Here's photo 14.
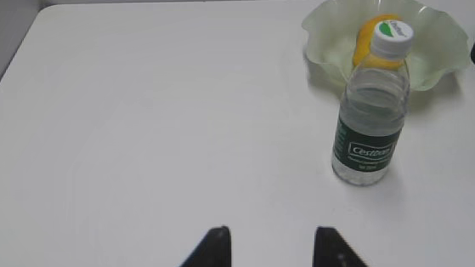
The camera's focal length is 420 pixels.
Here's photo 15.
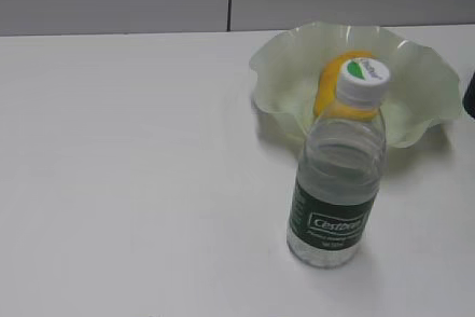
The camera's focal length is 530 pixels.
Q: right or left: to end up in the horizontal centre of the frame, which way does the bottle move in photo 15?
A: Left.
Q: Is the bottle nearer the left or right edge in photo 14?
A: Right.
